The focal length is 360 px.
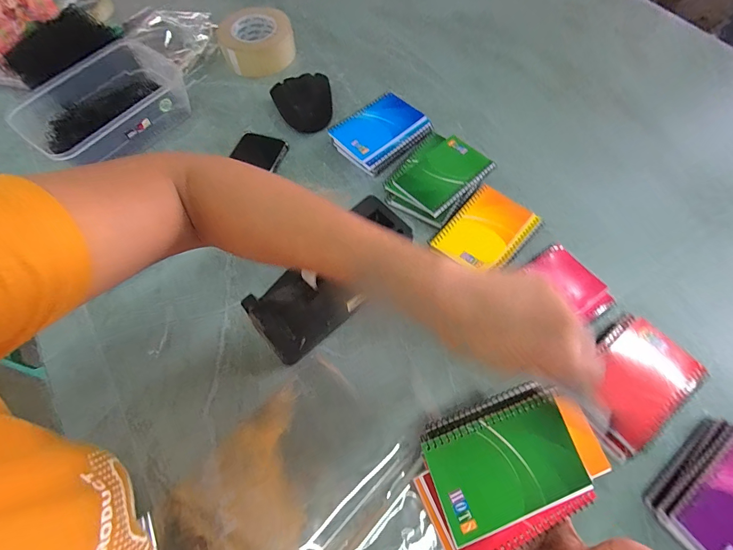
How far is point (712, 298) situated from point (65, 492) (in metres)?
0.69

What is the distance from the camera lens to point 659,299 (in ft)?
1.53

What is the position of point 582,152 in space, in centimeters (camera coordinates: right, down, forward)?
(35.0, -19.8, 57.5)

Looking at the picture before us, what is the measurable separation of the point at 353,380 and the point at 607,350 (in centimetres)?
29.6

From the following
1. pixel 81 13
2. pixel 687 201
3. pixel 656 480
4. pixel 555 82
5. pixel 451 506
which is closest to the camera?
pixel 451 506

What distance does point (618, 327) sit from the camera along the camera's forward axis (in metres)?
0.42

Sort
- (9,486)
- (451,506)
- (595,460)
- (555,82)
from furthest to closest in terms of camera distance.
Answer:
(555,82) → (595,460) → (451,506) → (9,486)

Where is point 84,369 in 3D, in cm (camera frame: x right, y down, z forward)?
(-35.0, 11.7, 44.1)

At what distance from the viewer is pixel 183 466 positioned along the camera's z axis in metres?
0.39

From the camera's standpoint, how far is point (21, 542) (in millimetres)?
171

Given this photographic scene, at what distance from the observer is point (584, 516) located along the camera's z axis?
371 millimetres

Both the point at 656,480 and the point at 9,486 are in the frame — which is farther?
the point at 656,480

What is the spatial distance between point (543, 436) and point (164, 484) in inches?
15.33

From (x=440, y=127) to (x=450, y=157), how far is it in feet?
0.32

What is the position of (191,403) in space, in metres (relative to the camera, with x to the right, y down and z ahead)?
(-0.205, 0.151, 0.417)

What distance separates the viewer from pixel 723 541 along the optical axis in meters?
0.32

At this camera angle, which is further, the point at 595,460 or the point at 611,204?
the point at 611,204

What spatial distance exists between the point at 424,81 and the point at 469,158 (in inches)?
8.61

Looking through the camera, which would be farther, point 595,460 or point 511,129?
point 511,129

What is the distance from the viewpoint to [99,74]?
0.61 m

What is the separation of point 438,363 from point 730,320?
15.34 inches

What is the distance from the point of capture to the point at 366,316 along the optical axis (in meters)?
0.45

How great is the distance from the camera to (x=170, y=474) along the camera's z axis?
387mm
